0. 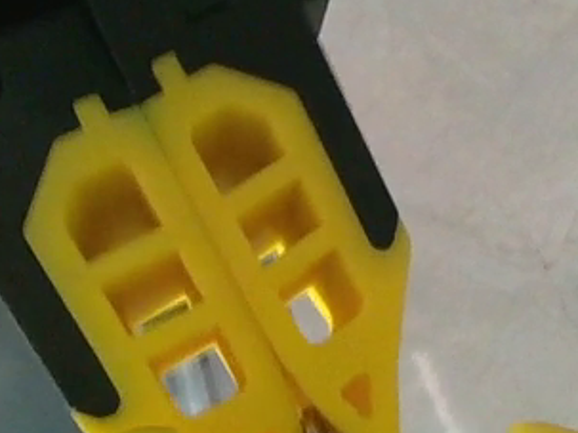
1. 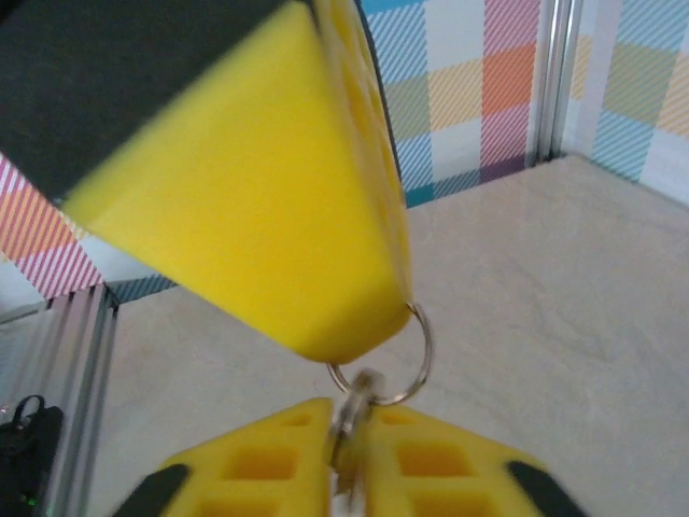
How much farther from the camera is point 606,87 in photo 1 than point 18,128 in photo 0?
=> 0.485m.
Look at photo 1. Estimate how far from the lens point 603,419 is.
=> ~0.334m.
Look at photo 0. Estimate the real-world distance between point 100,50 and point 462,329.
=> ~0.333m.
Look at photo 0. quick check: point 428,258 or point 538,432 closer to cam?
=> Point 538,432.
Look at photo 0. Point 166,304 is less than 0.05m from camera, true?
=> Nope.
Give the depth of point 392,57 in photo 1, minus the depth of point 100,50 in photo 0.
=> 0.465m.
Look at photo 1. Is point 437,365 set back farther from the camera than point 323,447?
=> Yep.
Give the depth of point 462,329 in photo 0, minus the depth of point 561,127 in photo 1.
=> -0.279m.
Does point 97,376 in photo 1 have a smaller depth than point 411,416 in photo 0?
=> Nope.
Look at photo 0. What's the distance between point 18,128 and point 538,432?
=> ~0.072m.
